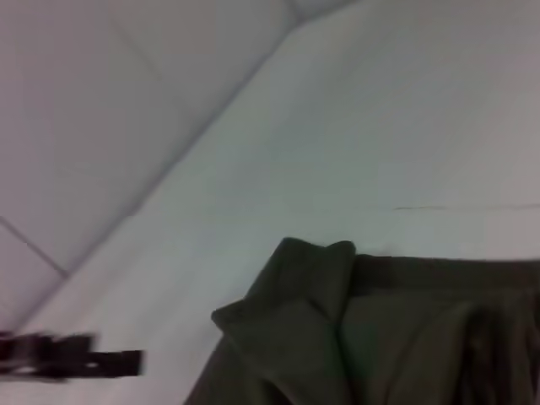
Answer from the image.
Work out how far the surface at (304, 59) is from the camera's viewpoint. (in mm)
about 972 mm
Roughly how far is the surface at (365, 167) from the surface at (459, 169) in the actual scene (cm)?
about 12 cm
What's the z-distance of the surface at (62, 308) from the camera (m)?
about 0.76 m
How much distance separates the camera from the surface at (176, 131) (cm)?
about 97 cm
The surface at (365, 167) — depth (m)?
about 0.57 m
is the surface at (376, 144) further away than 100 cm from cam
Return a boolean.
false
